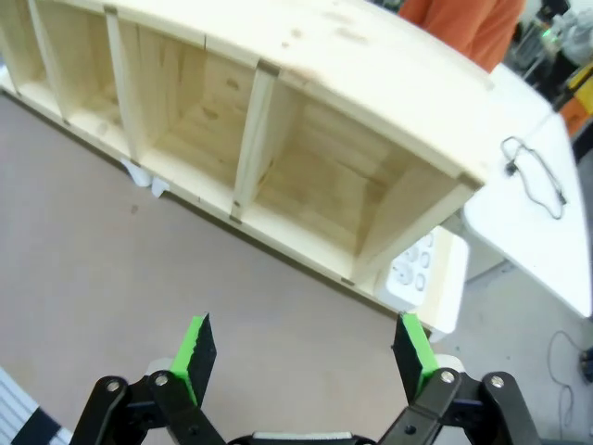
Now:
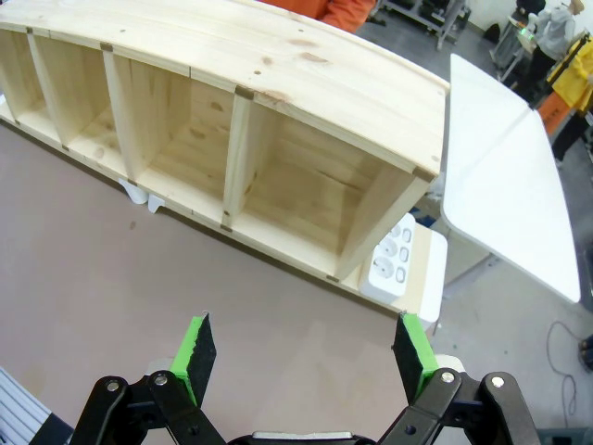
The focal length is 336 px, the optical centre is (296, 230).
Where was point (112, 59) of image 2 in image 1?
[117, 24]
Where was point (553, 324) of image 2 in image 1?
[556, 333]
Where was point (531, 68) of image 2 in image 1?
[553, 70]
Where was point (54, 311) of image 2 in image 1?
[44, 298]
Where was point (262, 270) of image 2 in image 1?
[272, 266]
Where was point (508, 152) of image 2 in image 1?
[530, 156]
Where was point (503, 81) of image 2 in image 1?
[525, 80]
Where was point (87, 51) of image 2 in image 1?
[92, 16]
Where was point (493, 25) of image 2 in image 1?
[516, 23]
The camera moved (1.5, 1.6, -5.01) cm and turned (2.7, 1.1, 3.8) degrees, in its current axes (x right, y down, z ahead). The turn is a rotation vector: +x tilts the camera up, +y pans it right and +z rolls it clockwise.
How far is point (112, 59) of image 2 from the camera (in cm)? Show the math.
Match in image 1: (117, 24)
Lens distortion: too large to triangulate
Depth by eye ~ 32.1 cm
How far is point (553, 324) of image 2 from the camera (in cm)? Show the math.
Match in image 1: (556, 333)
Lens distortion: too large to triangulate
Depth by eye ~ 184.6 cm
